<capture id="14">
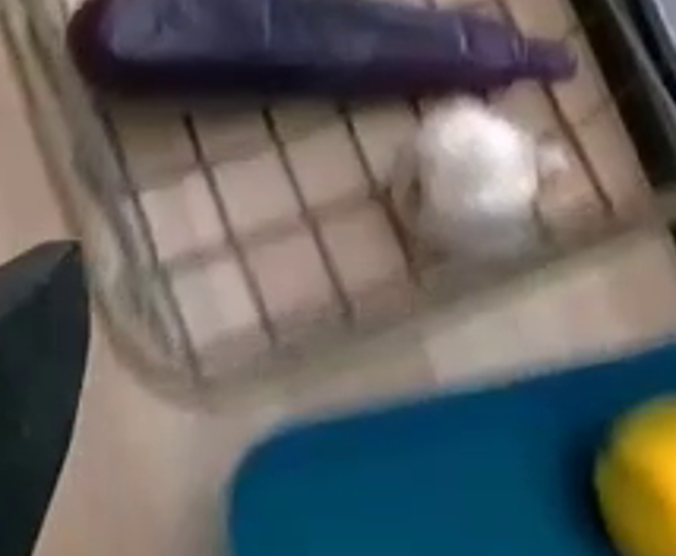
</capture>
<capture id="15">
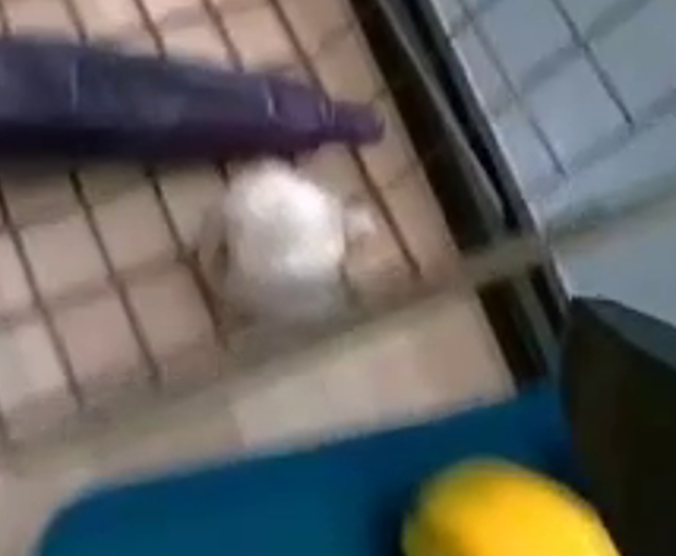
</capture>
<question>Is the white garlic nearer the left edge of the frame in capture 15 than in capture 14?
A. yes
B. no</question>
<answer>A. yes</answer>
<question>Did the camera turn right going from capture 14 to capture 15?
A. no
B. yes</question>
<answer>B. yes</answer>
